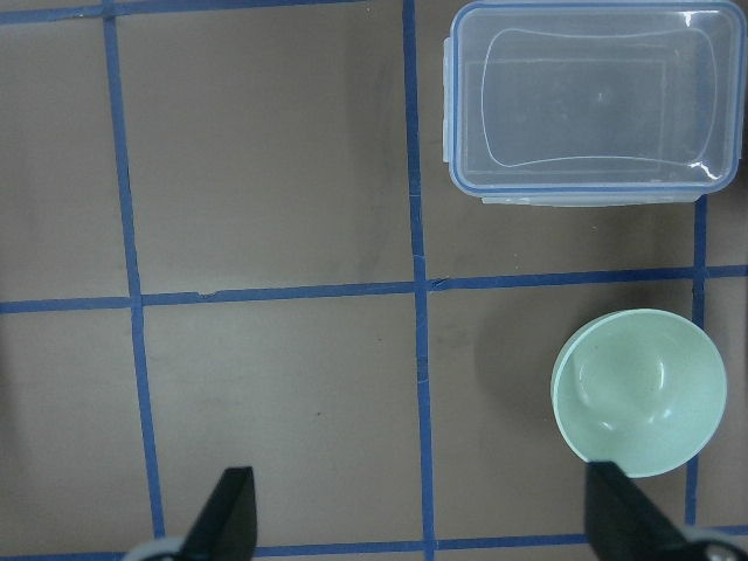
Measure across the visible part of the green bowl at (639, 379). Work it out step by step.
Physical size ≈ 13.2 cm
Edges: (639, 310), (639, 476)
Size in pixels = 476 - 310 = 166 px
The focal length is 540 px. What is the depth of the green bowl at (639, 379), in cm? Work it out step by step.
Distance from the camera = focal length · physical size / size in pixels = 540 · 13.2 / 166 = 42.9 cm
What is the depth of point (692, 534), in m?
0.492
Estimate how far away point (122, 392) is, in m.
0.481
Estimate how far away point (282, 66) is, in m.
0.444
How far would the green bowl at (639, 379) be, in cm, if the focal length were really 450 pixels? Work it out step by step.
Distance from the camera = focal length · physical size / size in pixels = 450 · 13.2 / 166 = 35.8 cm
